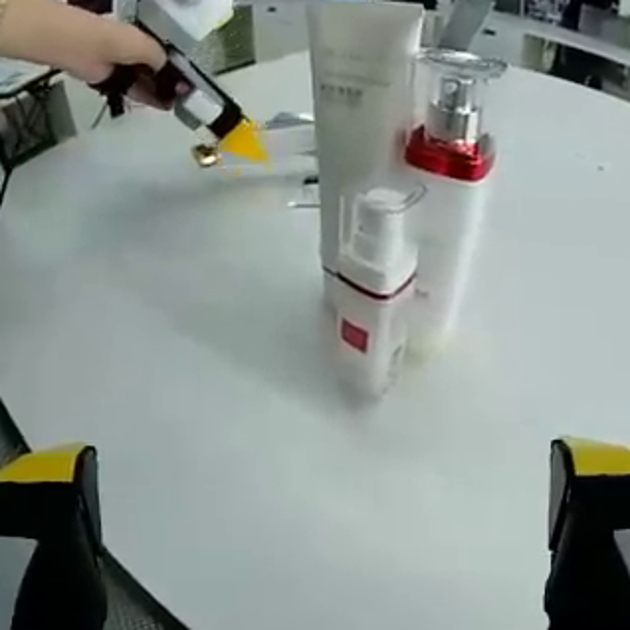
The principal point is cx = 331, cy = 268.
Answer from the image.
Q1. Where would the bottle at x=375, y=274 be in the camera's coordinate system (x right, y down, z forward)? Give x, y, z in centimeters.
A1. (2.1, 0.4, 16.5)

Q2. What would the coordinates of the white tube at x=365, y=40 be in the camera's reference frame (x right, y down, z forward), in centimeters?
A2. (1.9, -10.0, 16.7)

